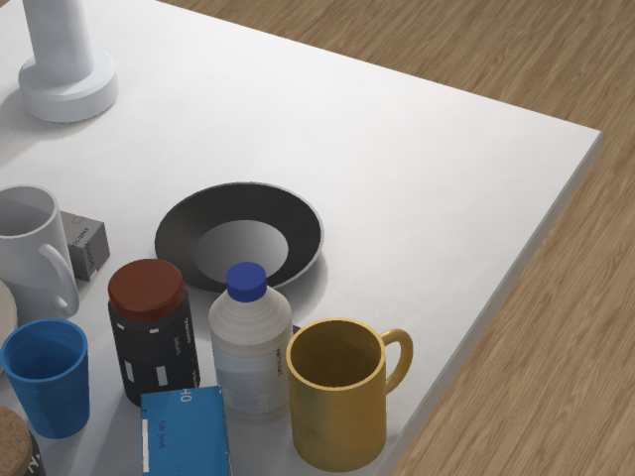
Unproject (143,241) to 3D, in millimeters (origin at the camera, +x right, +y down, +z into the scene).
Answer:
(-158, 3, 1255)

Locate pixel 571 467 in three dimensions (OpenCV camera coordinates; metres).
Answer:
(0.338, 0.305, 1.833)

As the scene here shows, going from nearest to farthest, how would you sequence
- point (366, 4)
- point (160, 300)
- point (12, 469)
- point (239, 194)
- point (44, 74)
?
point (12, 469), point (160, 300), point (239, 194), point (44, 74), point (366, 4)

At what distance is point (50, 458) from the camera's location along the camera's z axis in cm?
107.3

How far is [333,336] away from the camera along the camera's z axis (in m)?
1.05

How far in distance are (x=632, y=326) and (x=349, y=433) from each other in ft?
3.57

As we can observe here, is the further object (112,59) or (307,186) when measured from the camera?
(112,59)

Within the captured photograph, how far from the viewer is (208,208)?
1.26 meters

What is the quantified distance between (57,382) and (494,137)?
1.724ft

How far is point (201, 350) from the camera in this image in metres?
1.15

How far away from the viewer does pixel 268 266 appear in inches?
47.96

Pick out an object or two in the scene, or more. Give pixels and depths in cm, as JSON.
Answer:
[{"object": "mug", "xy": [342, 413], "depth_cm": 100.5}]

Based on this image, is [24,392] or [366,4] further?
[366,4]

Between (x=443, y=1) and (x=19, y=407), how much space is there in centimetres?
174.1

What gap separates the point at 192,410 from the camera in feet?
3.28

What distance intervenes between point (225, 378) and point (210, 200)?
25.1 centimetres

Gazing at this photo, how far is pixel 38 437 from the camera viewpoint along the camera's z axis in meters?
1.09

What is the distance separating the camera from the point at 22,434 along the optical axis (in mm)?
944
